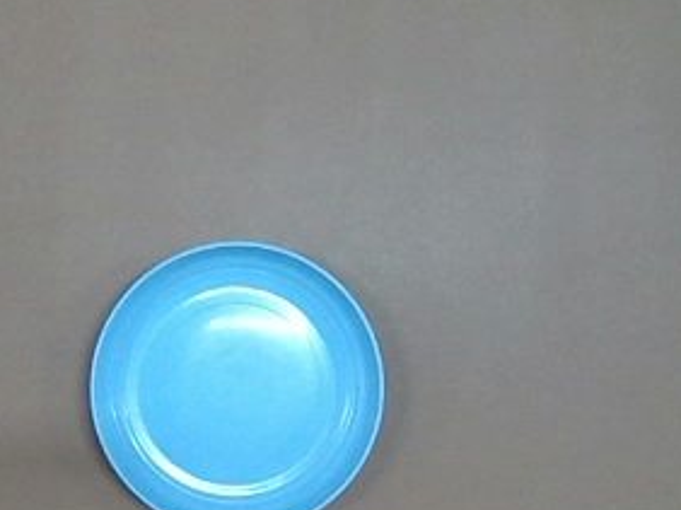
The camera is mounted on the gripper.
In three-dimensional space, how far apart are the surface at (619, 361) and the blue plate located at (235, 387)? Just about 27.2 centimeters.
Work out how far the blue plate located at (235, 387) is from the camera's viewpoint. 63.6 centimeters.
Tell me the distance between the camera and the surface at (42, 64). Roughly 63.6 centimeters from the viewpoint.
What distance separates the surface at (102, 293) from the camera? Its depth is about 63.2 centimeters.
